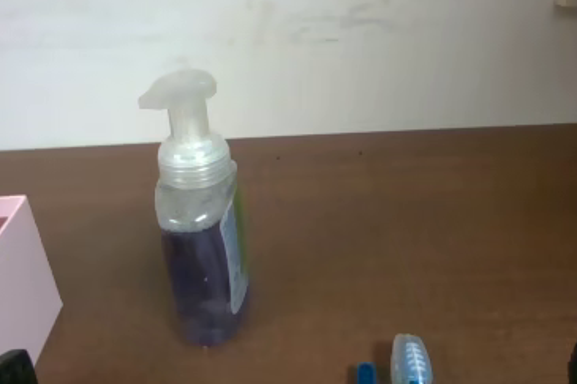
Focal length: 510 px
Which direction in the camera image, right or left, would you advise sending the gripper so it ends up farther from the bottle at x=198, y=204? right
Swiping the bottle at x=198, y=204 away from the gripper: right or left, from the camera's view? left
